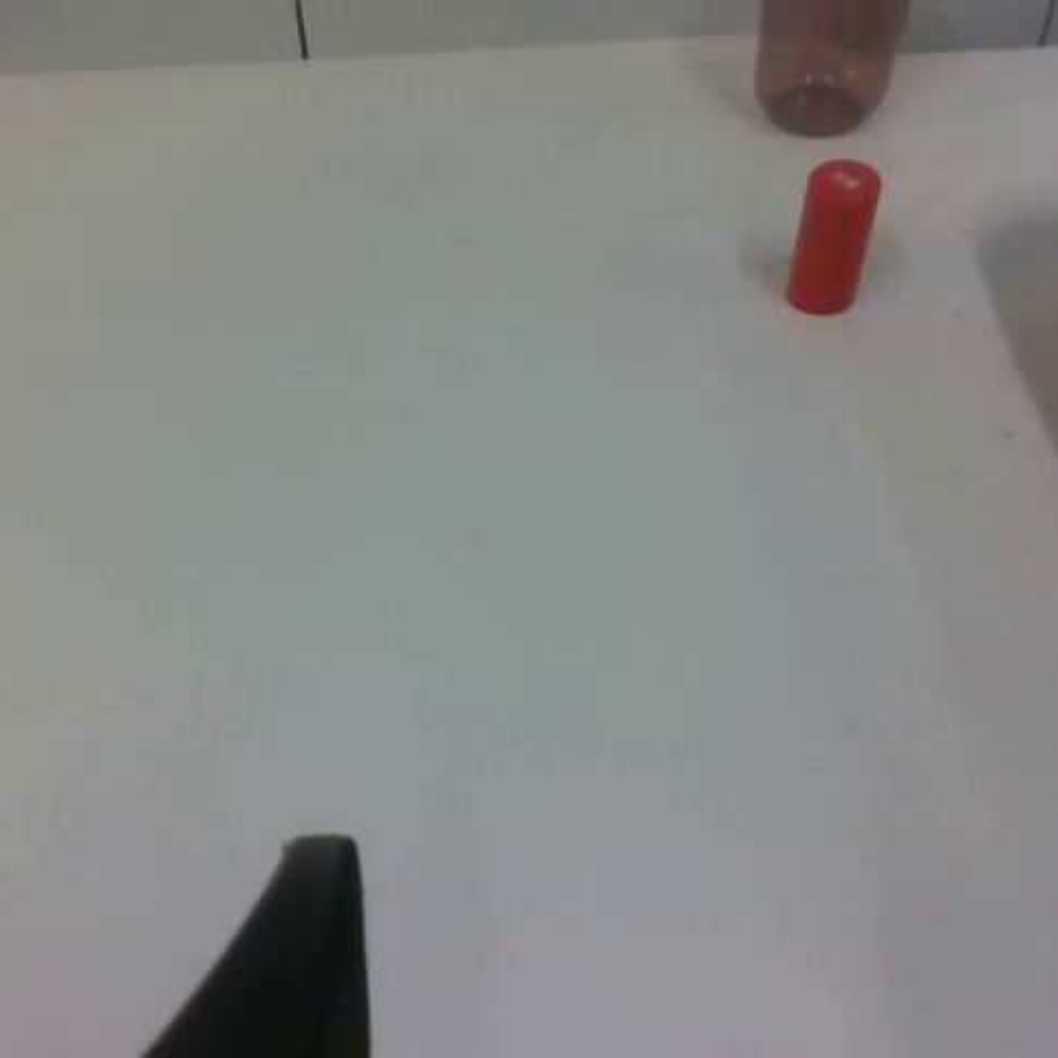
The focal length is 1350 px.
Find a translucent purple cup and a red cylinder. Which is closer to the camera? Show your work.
Translucent purple cup: pixel (825, 54), depth ~ 65.7 cm
Red cylinder: pixel (829, 234), depth ~ 57.1 cm
Compare the depths: 57.1 < 65.7
Closer to the camera: red cylinder
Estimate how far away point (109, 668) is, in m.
0.493
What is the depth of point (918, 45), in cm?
76.3
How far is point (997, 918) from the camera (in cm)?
41.0
